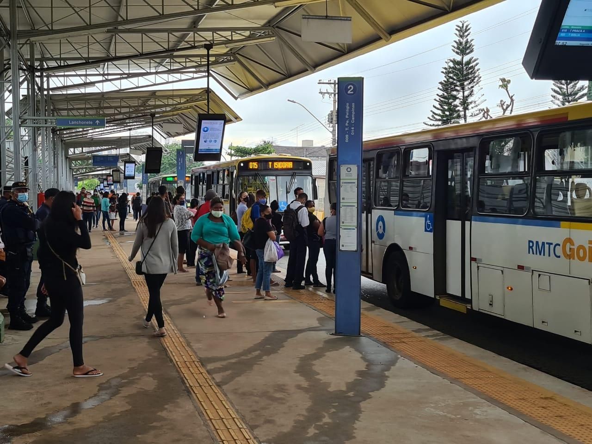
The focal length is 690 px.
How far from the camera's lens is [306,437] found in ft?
16.9

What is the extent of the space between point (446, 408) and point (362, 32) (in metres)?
14.1

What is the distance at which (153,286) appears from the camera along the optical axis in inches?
336

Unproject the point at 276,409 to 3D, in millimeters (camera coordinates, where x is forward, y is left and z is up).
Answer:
(5797, 161, -1565)

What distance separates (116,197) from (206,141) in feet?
48.6

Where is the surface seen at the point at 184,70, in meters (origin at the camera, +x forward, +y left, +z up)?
(28.25, 4.53, 6.16)

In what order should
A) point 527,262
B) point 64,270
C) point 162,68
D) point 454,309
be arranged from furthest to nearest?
1. point 162,68
2. point 454,309
3. point 527,262
4. point 64,270

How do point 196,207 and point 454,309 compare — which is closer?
point 454,309

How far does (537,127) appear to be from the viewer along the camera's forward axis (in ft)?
26.5

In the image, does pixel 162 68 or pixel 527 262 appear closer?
pixel 527 262

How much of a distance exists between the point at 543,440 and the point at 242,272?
11344mm

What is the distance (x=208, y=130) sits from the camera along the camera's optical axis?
24.7 meters

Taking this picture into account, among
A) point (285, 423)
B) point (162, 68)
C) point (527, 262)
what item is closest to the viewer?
point (285, 423)

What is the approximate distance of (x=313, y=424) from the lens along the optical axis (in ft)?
17.8

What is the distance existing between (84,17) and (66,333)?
12892 mm

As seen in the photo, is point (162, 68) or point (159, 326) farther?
point (162, 68)

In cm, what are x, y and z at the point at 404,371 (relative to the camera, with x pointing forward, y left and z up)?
(705, -111, -152)

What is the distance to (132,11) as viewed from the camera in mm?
19422

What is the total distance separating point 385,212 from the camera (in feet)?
38.3

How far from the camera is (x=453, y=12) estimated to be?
49.3 ft

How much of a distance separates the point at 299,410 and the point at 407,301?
570 centimetres

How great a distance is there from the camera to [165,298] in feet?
38.8

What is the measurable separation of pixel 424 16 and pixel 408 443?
1279 cm
